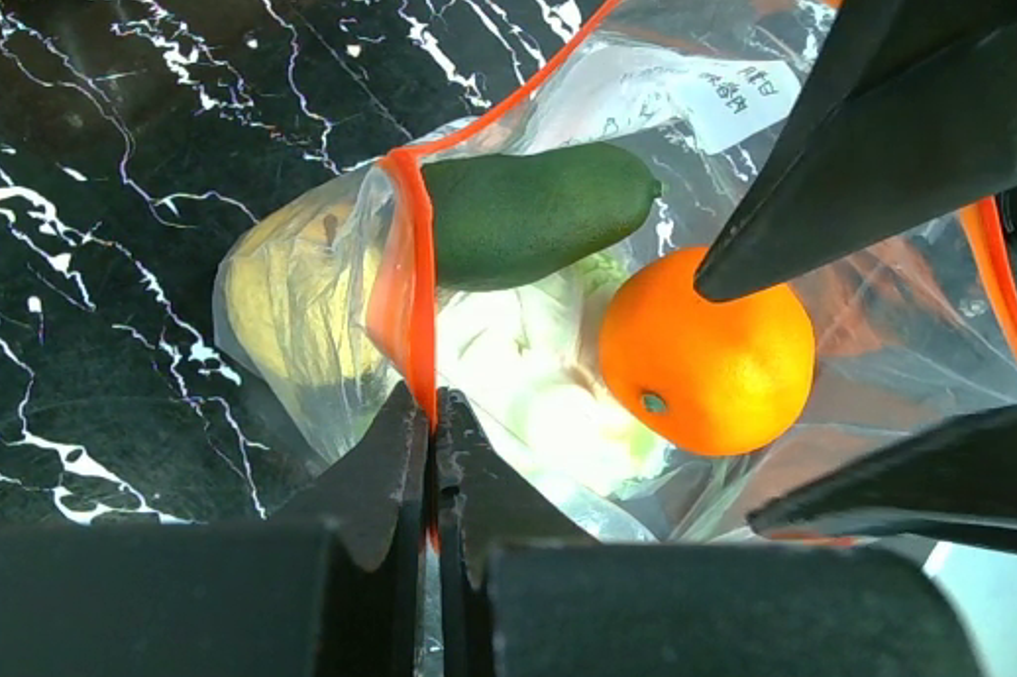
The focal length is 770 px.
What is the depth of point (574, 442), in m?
0.297
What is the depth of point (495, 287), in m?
0.279
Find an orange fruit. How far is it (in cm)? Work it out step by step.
Position in the image: (713, 375)
Endpoints: (607, 309), (805, 399)
Size in the image = √((805 - 607)² + (399 - 309)²) = 217 px
Actual size ≈ 7.2 cm
Depth = focal length × actual size / size in the image = 770 × 7.2 / 217 = 25.5 cm
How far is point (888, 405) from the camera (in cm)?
24.1
